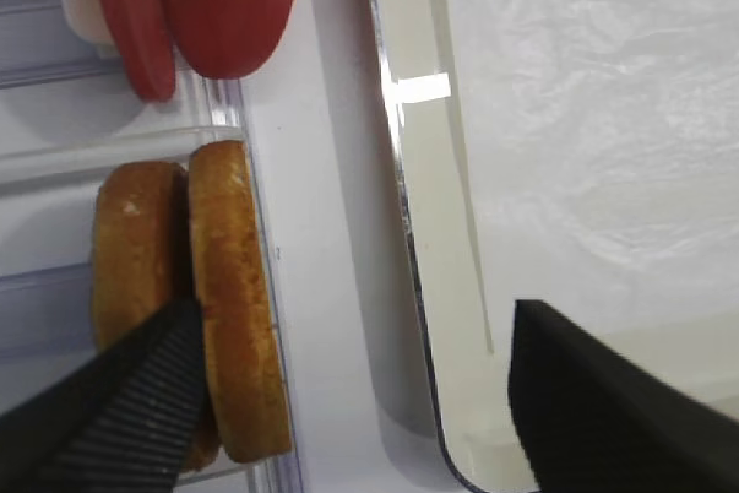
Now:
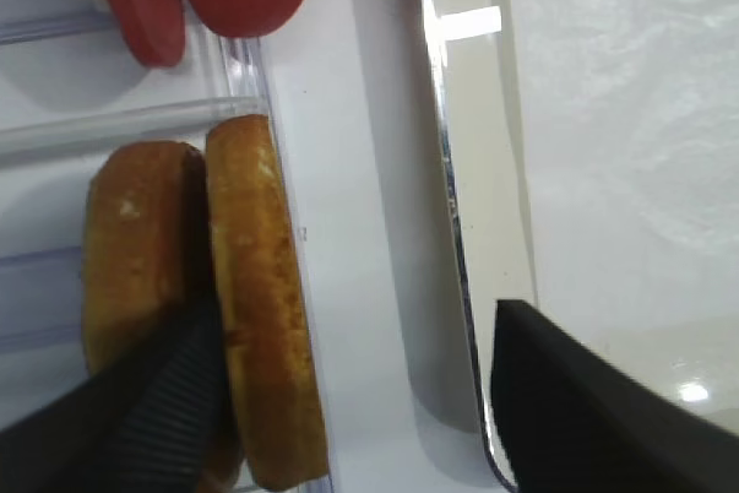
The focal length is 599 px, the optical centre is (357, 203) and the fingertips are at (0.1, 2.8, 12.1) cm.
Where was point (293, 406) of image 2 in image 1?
[255, 371]
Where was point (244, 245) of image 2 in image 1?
[217, 238]
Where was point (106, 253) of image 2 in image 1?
[113, 242]
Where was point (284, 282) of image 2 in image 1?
[249, 266]
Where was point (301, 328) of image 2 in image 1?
[262, 303]
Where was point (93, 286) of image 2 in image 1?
[103, 269]
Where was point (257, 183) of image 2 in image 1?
[230, 189]
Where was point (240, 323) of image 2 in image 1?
[212, 299]
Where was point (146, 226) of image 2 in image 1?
[145, 222]
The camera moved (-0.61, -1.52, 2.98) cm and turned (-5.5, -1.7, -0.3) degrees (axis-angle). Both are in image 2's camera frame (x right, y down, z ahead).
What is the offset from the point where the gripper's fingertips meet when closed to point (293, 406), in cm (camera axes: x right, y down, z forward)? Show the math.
In image 1: (255, 371)
Lens distortion: small
With the camera's turn undone = (255, 371) rotated by (5.5, 1.7, 0.3) degrees = (275, 309)
Parallax in y = 309 − 406 = -97 px
Pixels from centre = 309 − 203 = 106 px
Depth = (focal length × move down − pixels from centre × move ahead) / parallax = (599 × (-1.52) − 106 × 2.98) / (-97) = (-910.48 − 315.88) / (-97) = -1226.36 / (-97) = 12.6 cm
Right of the camera = (x − centre x) × depth / focal length = (293 − 357) × 12.6 / 599 = -1.3 cm
Down from the camera = (y − centre y) × depth / focal length = (406 − 203) × 12.6 / 599 = 4.3 cm
Offset = (right, down, depth) − fingertips = (-1.3, 4.3, 12.6) − (0.1, 2.8, 12.1) = (-1.4, 1.5, 0.5) cm
Between the fingers? maybe
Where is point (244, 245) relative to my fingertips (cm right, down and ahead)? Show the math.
In image 1: (217, 238)
Lens distortion: small
With the camera's turn undone = (217, 238) rotated by (5.5, 1.7, 0.3) degrees = (236, 180)
Parallax in y = 180 − 245 = -65 px
Pixels from centre = 180 − 203 = -23 px
Depth = (focal length × move down − pixels from centre × move ahead) / parallax = (599 × (-1.52) − (-23) × 2.98) / (-65) = (-910.48 − (-68.54)) / (-65) = -841.94 / (-65) = 13.0 cm
Right of the camera = (x − centre x) × depth / focal length = (244 − 357) × 13.0 / 599 = -2.5 cm
Down from the camera = (y − centre y) × depth / focal length = (245 − 203) × 13.0 / 599 = 0.9 cm
Offset = (right, down, depth) − fingertips = (-2.5, 0.9, 13.0) − (0.1, 2.8, 12.1) = (-2.6, -1.9, 0.9) cm
Between the fingers? no
